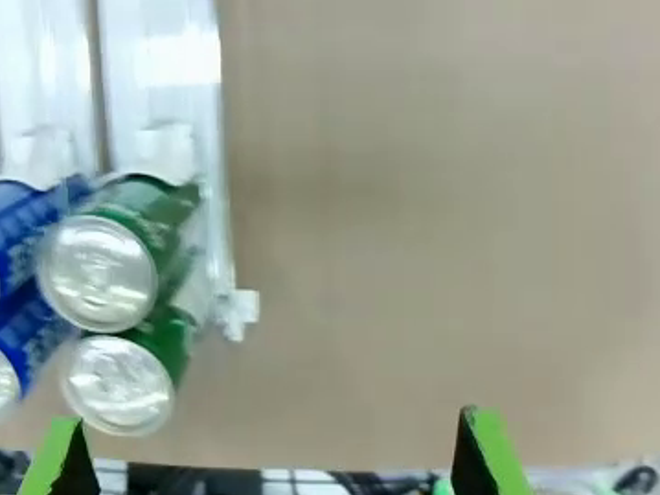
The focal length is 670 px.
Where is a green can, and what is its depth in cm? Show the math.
Position in the image: (109, 256)
Edges: (80, 208), (168, 283)
Apparent size = sqrt((168 - 80)^2 + (283 - 208)^2) = 116 px
Actual size: about 4.9 cm
Distance = focal length * actual size / apparent size = 670 * 4.9 / 116 = 28.3 cm
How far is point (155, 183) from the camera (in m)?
0.33
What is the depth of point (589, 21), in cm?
36.0
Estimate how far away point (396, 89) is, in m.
0.38
